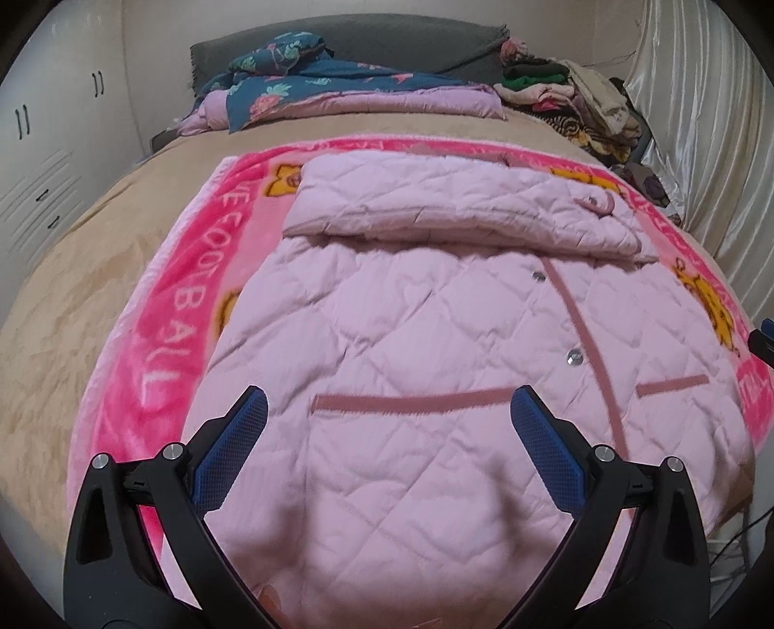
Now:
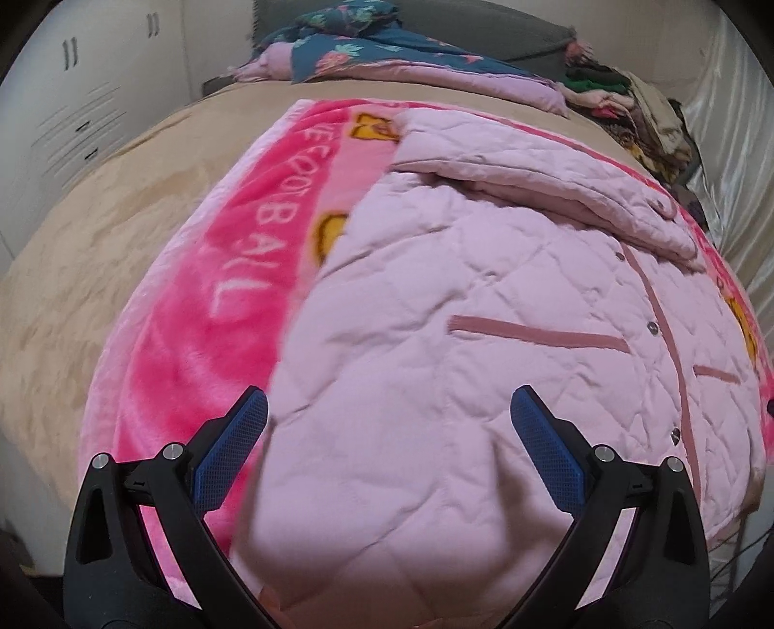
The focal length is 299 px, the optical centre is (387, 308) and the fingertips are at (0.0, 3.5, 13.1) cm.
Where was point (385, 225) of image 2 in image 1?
[263, 306]
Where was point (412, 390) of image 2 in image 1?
[271, 471]
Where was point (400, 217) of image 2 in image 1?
[279, 294]
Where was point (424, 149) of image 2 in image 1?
[307, 211]
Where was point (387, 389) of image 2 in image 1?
[251, 470]
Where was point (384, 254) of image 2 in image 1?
[257, 340]
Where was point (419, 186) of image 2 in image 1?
[308, 250]
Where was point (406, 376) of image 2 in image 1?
[265, 459]
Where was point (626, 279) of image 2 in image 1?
[541, 306]
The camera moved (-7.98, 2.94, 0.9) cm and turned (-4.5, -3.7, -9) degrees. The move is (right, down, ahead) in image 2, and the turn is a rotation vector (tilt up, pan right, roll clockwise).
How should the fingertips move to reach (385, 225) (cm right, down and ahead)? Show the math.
Match in image 1: (263, 306)
Lens distortion: too large to triangulate
Depth ≈ 21.3 cm
Right of the camera ≈ -0.1 cm
Down from the camera ≈ -6.1 cm
From the fingertips = (right, down, depth) - fingertips = (-0.1, -6.1, 21.3) - (0.0, 3.5, 13.1) = (-0.1, -9.6, 8.2) cm
Between the fingers? no
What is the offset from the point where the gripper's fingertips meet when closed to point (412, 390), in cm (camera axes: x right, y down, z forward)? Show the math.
Match in image 1: (271, 471)
Lens distortion: too large to triangulate
Depth ≈ 14.0 cm
Right of the camera ≈ 1.2 cm
Down from the camera ≈ 4.0 cm
From the fingertips = (right, down, depth) - fingertips = (1.2, 4.0, 14.0) - (0.0, 3.5, 13.1) = (1.2, 0.5, 0.9) cm
Between the fingers? maybe
